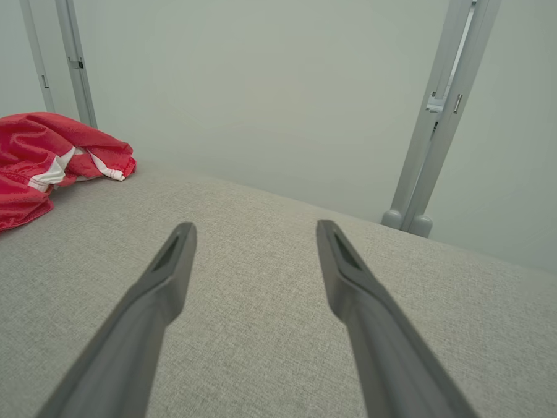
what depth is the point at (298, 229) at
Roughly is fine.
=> Estimated at 37 centimeters.
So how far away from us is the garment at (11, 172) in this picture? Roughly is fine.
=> Depth: 33 centimeters.
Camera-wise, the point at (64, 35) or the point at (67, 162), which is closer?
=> I'd say the point at (67, 162).
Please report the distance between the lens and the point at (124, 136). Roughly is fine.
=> The camera is 90 centimeters from the point at (124, 136).
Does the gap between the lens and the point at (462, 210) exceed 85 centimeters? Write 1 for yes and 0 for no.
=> 0
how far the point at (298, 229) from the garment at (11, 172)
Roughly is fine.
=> Somewhere around 36 centimeters.
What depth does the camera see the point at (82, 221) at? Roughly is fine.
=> Depth: 34 centimeters.
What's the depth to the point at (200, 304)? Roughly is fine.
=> It's 25 centimeters away.
